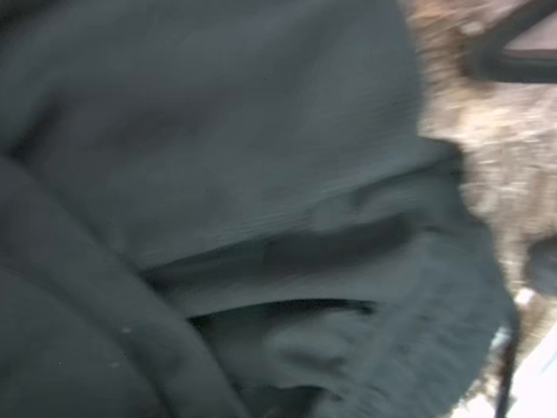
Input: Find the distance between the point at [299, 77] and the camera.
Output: about 12.1cm
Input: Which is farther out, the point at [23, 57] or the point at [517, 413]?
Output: the point at [517, 413]
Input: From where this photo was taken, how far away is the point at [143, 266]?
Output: about 11.9cm
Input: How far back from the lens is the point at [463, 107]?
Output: about 18.0cm
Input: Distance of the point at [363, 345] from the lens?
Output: about 14.0cm
